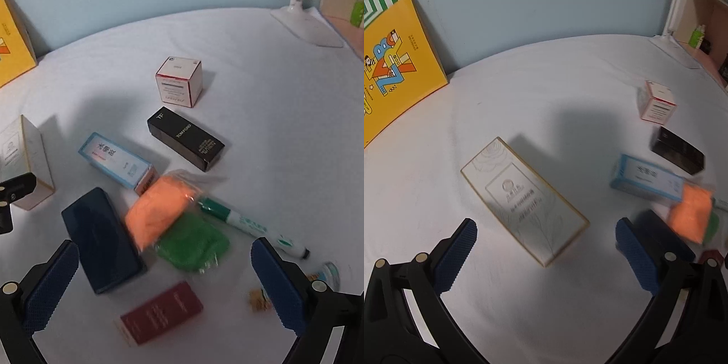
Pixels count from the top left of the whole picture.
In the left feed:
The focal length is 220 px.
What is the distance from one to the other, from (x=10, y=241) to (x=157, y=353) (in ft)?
0.71

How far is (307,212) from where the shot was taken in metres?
0.19

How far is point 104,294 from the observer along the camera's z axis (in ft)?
0.58

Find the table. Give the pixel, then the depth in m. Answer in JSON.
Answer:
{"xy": [287, 99], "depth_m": 0.242}

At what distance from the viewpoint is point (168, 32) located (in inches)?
12.97

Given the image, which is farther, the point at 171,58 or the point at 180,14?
the point at 180,14

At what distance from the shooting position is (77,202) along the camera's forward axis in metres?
0.20

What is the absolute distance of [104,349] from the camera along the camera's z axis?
6.11 inches

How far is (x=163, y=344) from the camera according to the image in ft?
0.51

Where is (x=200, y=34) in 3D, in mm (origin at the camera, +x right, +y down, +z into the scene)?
(38, -253, 316)

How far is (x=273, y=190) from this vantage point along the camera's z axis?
201 millimetres

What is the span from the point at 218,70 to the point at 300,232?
227 mm

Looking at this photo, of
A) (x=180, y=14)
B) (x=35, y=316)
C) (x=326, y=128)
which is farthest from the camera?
(x=180, y=14)

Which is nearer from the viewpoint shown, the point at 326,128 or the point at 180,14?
the point at 326,128

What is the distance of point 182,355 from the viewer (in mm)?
150

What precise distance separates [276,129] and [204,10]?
331mm

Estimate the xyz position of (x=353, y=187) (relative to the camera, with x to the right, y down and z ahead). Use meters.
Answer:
(0.193, 0.006, 0.190)

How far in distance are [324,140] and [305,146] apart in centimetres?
3.1
